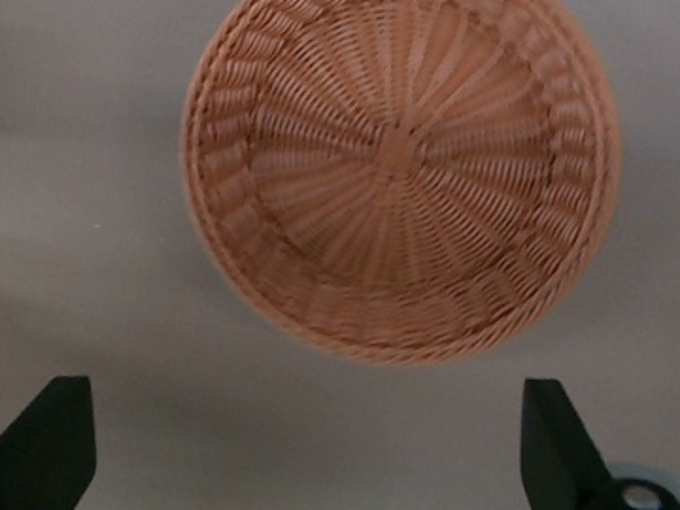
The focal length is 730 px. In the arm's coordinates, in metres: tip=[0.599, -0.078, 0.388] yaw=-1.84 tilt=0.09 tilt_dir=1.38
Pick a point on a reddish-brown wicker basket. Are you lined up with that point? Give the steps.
Reddish-brown wicker basket: pixel (403, 125)
Going straight down, the gripper lands at: (393, 137)
Gap right in the image ≈ 0.007 m
Gap up in the image ≈ 0.008 m
Image right, in the arm's axes = (cos(yaw), sin(yaw)) = (cos(-1.84), sin(-1.84)) = (-0.266, -0.964)
Image up, in the arm's axes = (-sin(yaw), cos(yaw)) = (0.964, -0.266)
Move = gap right × image right + gap up × image up = 0.007 × (-0.266, -0.964) + 0.008 × (0.964, -0.266) = (0.006, -0.009) m
Target = tip + move = (0.599, -0.078) + (0.006, -0.009) = (0.605, -0.087) m
Length of the move = √(0.006² + (-0.009)²) = 0.011 m
Lined up (within 0.02 m)? 0.011 < 0.02, so yes
